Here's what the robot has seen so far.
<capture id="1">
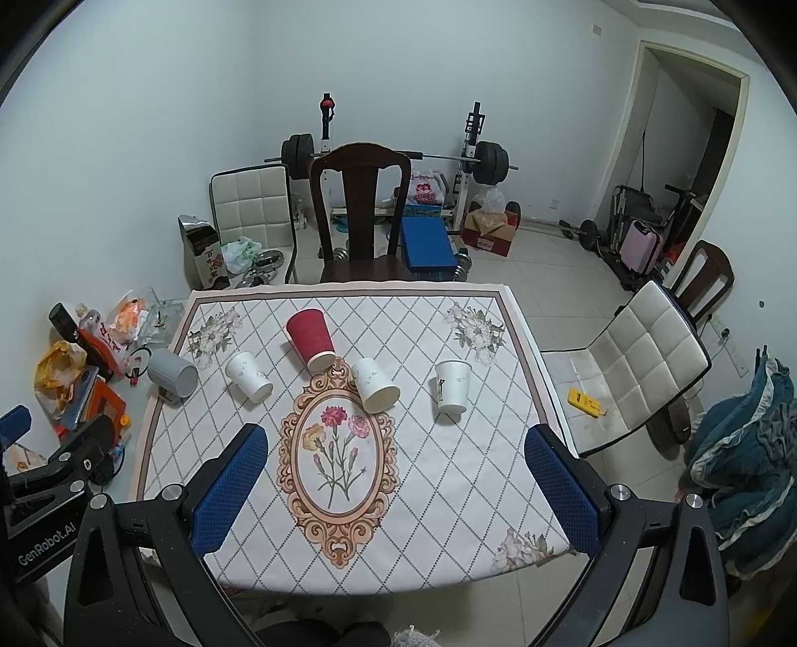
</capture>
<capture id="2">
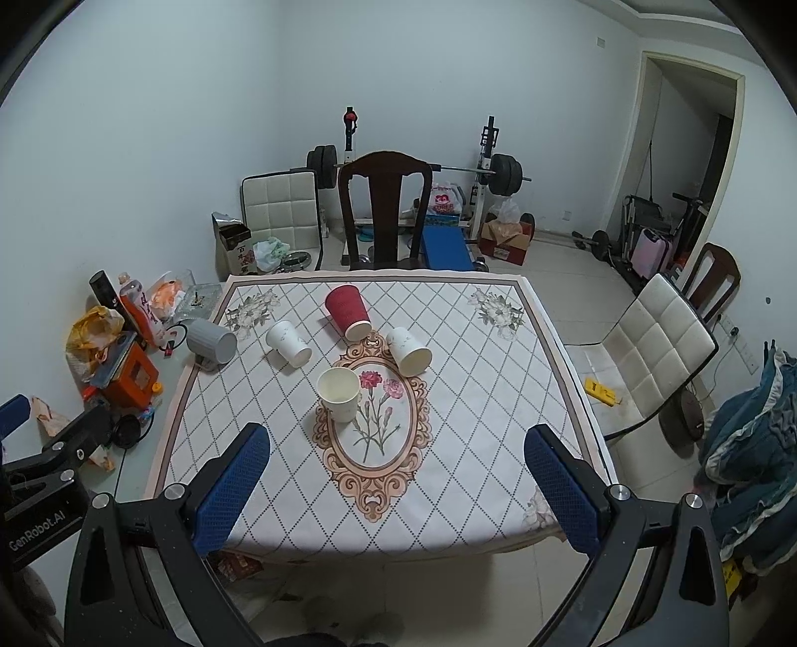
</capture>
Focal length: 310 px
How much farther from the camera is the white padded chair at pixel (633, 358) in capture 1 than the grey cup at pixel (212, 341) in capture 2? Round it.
0.30m.

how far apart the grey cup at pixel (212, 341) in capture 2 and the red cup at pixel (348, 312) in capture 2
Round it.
0.31m.

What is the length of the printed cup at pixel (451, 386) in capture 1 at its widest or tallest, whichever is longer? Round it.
0.10m.

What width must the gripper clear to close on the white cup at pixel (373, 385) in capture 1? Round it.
0.06m.

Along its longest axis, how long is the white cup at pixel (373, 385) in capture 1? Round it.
0.11m.

